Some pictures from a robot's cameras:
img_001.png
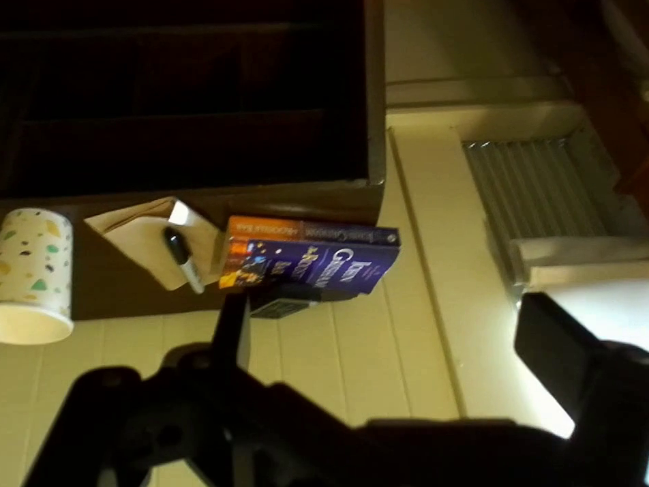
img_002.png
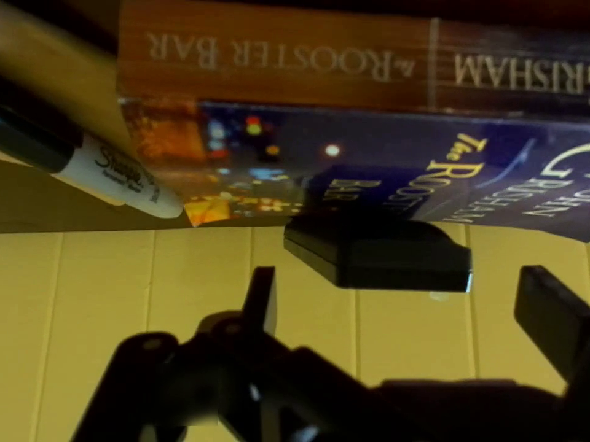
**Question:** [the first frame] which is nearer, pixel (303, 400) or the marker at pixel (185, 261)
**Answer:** pixel (303, 400)

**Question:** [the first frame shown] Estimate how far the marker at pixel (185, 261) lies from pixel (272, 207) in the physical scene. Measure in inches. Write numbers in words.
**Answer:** five inches

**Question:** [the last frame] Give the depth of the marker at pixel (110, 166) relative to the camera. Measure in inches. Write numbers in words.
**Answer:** seven inches

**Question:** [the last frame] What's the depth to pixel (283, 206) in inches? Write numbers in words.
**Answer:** seven inches

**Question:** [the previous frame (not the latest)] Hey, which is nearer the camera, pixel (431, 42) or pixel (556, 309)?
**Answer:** pixel (556, 309)

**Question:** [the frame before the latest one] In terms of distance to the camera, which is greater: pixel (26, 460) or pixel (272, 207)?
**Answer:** pixel (26, 460)

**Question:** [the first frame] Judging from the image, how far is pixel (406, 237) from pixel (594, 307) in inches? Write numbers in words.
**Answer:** eleven inches

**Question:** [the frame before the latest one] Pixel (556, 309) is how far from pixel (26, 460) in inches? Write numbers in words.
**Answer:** twenty-six inches

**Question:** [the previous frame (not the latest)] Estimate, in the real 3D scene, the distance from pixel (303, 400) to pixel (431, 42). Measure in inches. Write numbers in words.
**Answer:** forty-four inches

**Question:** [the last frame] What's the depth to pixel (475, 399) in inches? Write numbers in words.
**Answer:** three inches

